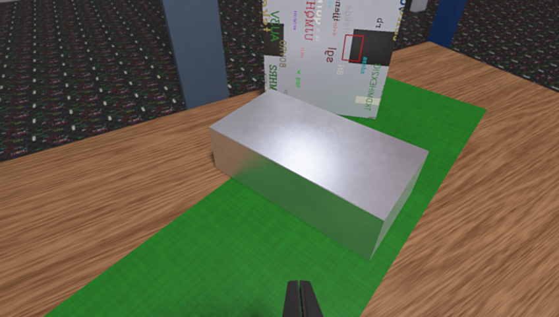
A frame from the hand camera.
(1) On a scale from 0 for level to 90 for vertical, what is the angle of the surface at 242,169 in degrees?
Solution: 90°
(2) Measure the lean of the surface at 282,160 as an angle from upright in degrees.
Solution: 89°
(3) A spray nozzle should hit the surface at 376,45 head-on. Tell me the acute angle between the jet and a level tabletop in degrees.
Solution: 0°
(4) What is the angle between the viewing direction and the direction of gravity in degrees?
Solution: 48°
